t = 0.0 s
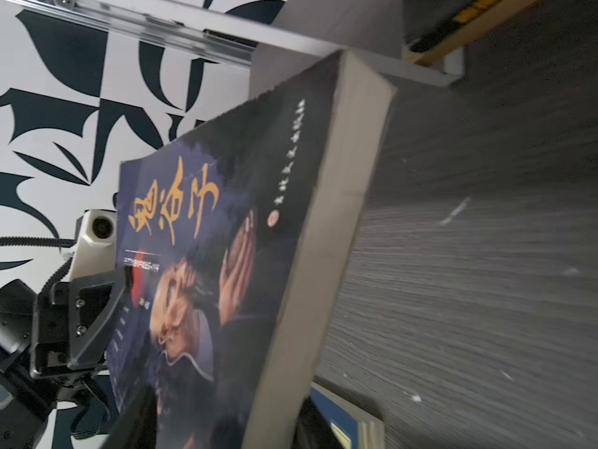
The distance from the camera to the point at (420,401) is 23.3 centimetres.
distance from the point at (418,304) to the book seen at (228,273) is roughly 18.3 centimetres
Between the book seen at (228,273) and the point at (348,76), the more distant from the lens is the book seen at (228,273).
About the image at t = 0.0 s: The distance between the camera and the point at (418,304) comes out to 24.3 centimetres.
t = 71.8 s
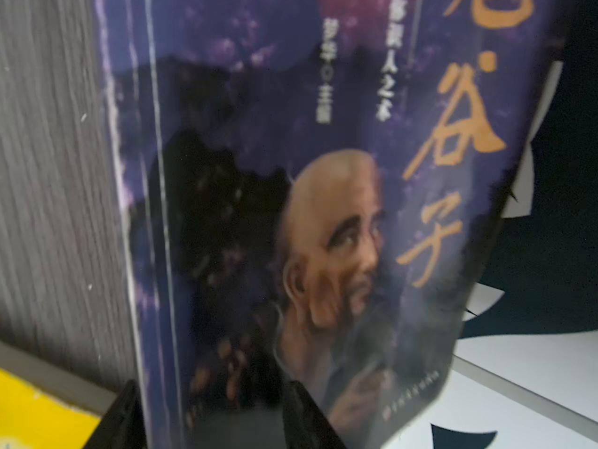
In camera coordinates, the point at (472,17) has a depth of 10.8 centimetres.
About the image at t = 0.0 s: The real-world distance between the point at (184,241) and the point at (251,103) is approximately 5.9 centimetres.
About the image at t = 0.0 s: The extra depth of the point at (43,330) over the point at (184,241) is 8.6 centimetres.
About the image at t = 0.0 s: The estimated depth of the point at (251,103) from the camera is 10.0 centimetres.
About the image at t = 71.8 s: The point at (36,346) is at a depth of 10.8 centimetres.
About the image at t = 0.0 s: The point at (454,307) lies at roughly 22.1 centimetres from the camera.
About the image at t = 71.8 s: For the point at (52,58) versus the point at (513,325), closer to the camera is the point at (52,58).
